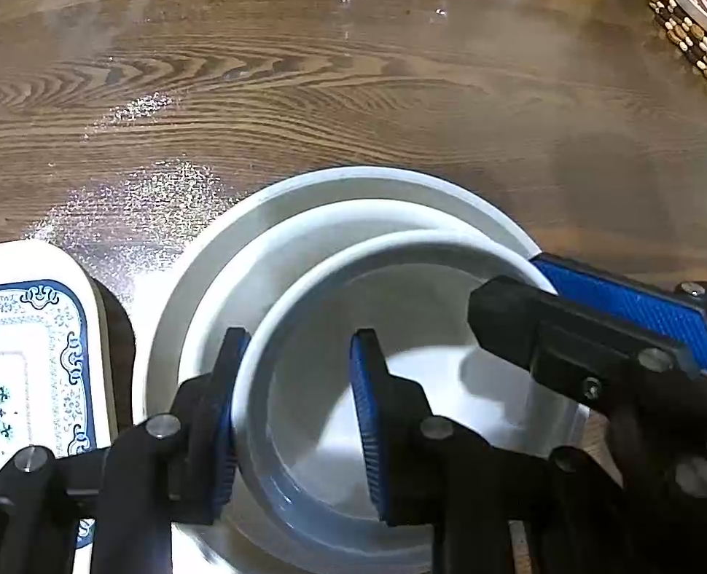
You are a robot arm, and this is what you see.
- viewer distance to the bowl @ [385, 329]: 0.123 meters
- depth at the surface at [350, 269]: 0.095 meters
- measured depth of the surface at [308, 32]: 0.240 meters
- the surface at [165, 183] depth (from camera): 0.198 meters
